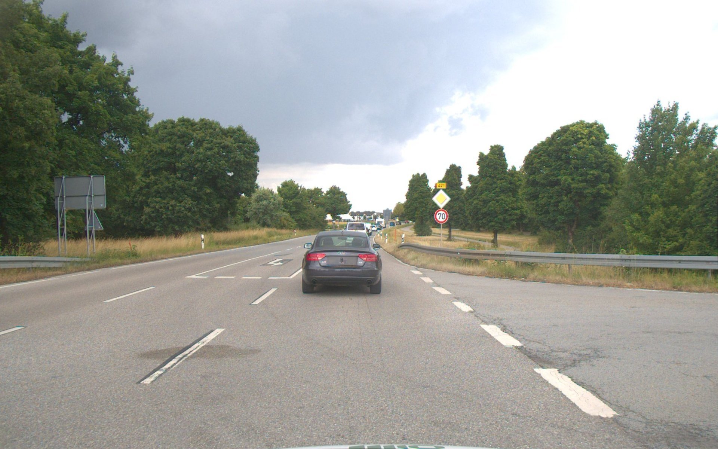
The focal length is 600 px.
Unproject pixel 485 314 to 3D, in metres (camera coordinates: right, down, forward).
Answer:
(2.13, 1.59, 10.69)

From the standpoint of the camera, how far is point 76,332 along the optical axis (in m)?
8.52

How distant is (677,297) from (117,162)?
27.8 metres

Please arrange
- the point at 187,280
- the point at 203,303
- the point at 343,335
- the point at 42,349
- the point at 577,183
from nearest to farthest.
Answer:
the point at 42,349 → the point at 343,335 → the point at 203,303 → the point at 187,280 → the point at 577,183

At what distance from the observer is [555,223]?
45896 mm

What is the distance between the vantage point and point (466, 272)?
784 inches

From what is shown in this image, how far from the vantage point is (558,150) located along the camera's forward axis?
4605 cm

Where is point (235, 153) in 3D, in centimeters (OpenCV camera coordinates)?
(-1072, -534, 5017)

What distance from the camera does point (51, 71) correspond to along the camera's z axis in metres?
19.3

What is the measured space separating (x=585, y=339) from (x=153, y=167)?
1810 inches

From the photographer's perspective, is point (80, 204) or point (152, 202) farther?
point (152, 202)

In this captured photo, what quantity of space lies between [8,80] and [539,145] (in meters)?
38.2

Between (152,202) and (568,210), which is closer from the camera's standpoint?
(568,210)

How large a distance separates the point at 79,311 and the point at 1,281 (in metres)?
6.30

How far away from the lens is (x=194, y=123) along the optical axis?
52087mm

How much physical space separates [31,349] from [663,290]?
1333 centimetres

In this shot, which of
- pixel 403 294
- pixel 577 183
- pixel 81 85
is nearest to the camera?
pixel 403 294

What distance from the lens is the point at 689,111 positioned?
36.5 m

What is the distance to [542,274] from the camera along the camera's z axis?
17.6 metres

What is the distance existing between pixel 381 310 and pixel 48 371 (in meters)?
5.91

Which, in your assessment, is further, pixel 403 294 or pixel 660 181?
pixel 660 181

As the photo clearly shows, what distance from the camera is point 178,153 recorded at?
49.3 meters

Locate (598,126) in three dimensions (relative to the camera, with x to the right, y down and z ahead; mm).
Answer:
(17571, -6756, 45324)
